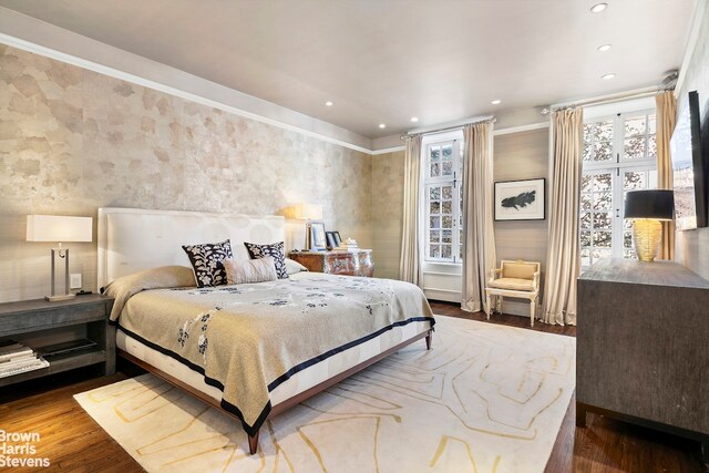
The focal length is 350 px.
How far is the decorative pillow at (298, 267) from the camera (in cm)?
434.0
